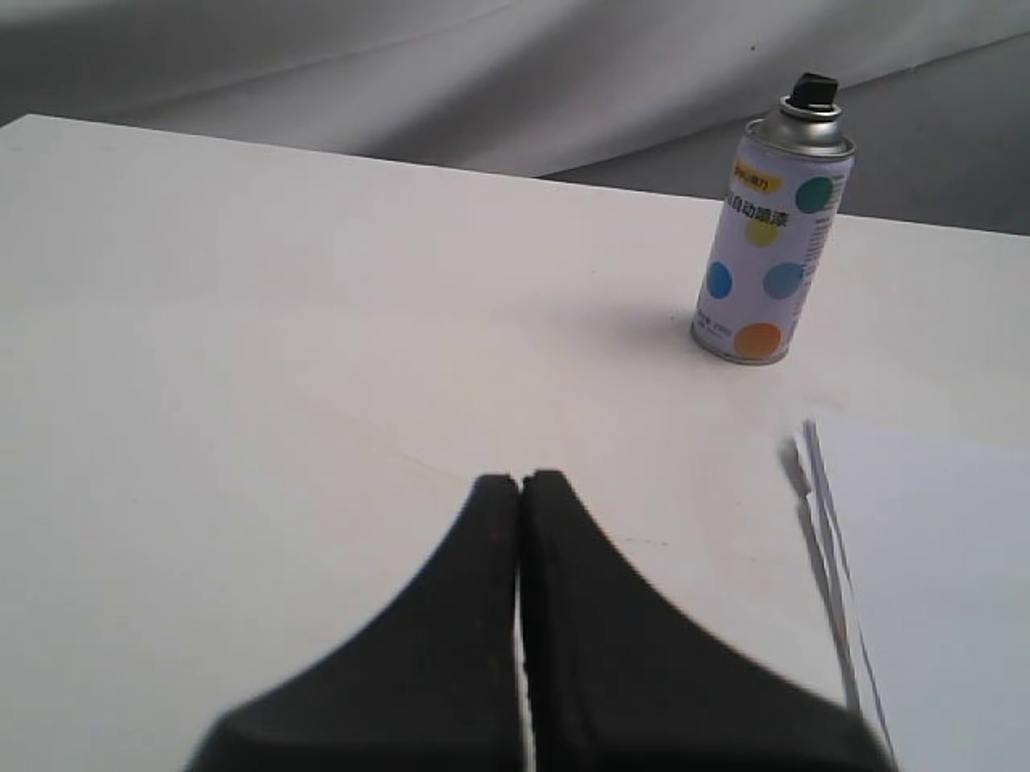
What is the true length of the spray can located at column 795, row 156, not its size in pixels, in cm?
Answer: About 16.2 centimeters.
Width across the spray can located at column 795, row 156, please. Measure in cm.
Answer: About 5.7 centimeters.
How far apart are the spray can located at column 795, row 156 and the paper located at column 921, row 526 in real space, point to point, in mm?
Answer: About 189 millimeters.
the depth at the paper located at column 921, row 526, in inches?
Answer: About 14.4 inches.
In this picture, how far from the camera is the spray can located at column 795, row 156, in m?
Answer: About 0.406 meters.
